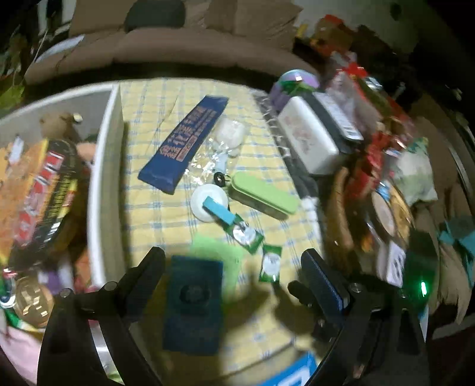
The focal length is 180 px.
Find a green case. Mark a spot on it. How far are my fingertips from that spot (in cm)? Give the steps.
Where the fingertips would meet: pixel (233, 244), depth ≈ 13.1 cm
Green case: pixel (246, 189), depth ≈ 25.1 cm
Ahead = object depth - fingertip depth = 25.1 - 13.1 = 12.0 cm
Right of the fingertips ≈ 1.8 cm
Down from the fingertips ≈ -4.5 cm
Distance = sqrt(ahead^2 + right^2 + down^2) = sqrt(12.0^2 + 1.8^2 + (-4.5)^2) = 12.9 cm
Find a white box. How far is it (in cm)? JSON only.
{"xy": [98, 102], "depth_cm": 19.1}
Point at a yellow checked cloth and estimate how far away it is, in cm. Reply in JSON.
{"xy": [263, 322], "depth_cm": 20.6}
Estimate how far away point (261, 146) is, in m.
0.365
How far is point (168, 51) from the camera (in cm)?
63.2
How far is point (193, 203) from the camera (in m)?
0.248
